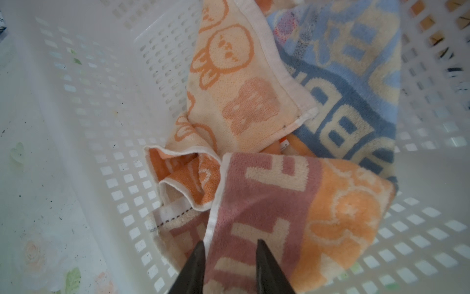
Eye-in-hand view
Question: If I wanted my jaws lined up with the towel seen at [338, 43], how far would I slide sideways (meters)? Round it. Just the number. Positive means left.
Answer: -0.09

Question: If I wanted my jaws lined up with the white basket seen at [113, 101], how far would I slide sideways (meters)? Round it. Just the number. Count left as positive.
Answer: 0.11

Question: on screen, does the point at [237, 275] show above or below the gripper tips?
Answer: below

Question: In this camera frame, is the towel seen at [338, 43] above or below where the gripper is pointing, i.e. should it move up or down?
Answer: up

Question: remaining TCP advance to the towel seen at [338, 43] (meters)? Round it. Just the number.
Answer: 0.09

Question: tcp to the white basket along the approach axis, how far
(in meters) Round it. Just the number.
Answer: 0.11

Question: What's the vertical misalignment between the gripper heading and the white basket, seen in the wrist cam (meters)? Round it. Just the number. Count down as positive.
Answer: -0.06

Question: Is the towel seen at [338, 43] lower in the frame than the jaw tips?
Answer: no

